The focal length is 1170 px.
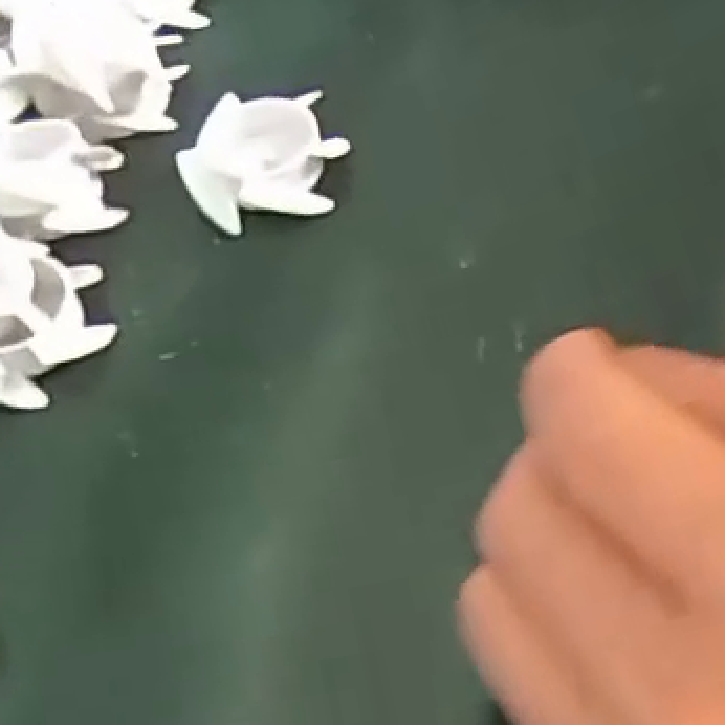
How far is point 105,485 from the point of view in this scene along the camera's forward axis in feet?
0.818

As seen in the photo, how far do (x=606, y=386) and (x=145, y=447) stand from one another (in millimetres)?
116

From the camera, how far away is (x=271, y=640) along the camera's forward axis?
227mm

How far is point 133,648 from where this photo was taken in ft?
0.747

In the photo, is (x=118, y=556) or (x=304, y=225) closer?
(x=118, y=556)

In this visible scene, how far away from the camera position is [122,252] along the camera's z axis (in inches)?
11.19

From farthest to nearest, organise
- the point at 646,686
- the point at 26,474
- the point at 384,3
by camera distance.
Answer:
the point at 384,3 > the point at 26,474 > the point at 646,686

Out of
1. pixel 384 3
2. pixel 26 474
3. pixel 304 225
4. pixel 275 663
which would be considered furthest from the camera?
pixel 384 3

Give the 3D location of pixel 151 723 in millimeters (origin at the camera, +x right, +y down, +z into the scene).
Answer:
(-38, 65, 217)

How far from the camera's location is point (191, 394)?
0.263 metres

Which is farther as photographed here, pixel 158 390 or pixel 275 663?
pixel 158 390

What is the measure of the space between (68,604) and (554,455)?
11.3cm

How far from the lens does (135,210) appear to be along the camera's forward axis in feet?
0.961

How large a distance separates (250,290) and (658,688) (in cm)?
15.2

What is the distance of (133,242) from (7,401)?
0.052 m

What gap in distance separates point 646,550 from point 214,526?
11.1 cm

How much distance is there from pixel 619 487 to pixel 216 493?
11.1 cm

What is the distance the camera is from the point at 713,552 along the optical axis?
6.00 inches

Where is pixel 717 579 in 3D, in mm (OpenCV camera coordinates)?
(45, 27, 151)

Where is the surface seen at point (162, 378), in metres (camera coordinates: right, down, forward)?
(-0.045, 0.003, 0.264)

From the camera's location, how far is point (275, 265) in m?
0.281

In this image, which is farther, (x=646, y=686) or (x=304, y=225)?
(x=304, y=225)

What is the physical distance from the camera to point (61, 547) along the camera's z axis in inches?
9.52
